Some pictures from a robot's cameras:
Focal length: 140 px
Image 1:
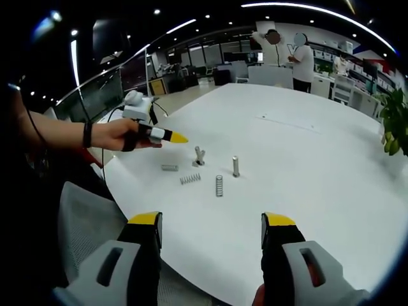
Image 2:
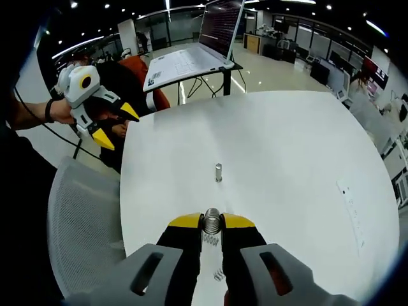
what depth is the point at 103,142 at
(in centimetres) Roughly 17.0 cm from the viewpoint.
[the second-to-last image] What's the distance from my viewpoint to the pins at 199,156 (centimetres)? I'd say 35.1 cm.
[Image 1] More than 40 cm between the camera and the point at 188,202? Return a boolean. false
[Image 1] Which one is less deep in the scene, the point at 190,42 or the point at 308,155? the point at 308,155
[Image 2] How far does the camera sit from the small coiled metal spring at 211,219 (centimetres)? 10.6 cm from the camera.
